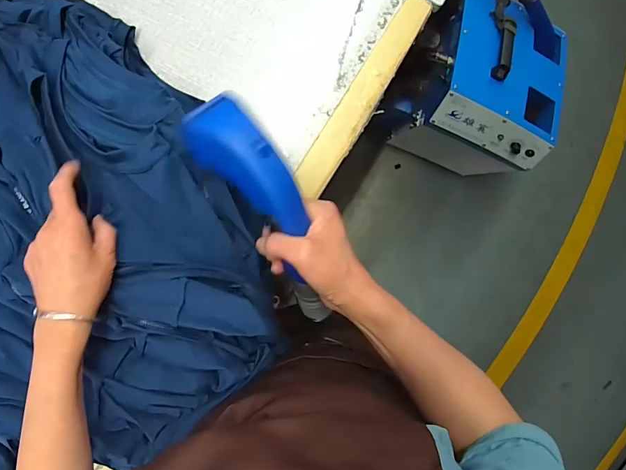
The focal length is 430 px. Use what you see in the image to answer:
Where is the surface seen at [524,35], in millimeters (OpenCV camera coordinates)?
(473, -410, 758)

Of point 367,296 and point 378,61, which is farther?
point 378,61

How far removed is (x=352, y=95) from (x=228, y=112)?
0.629 feet

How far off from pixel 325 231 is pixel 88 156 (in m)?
0.245

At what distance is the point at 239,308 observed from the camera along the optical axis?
15.83 inches

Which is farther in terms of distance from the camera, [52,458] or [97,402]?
[97,402]

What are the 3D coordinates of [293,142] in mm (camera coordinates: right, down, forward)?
(-20, -106, 493)

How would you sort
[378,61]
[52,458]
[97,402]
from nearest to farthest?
1. [52,458]
2. [97,402]
3. [378,61]

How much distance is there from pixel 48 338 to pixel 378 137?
40.55 inches

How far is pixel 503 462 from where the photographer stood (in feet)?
0.956

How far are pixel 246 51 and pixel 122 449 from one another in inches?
18.89

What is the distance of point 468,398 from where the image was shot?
359 mm

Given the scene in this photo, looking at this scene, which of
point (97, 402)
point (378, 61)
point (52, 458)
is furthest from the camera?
point (378, 61)

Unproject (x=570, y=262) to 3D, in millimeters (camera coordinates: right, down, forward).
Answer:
(967, 76, 1371)

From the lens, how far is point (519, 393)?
1.452 meters

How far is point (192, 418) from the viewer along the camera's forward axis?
16.29 inches

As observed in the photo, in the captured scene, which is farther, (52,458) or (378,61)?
(378,61)

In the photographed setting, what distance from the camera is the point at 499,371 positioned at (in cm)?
144.2

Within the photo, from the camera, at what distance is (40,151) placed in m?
0.348

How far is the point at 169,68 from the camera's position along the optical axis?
473 millimetres

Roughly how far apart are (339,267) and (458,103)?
0.555 meters

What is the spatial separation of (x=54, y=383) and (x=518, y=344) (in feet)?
4.908

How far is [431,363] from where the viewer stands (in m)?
0.367
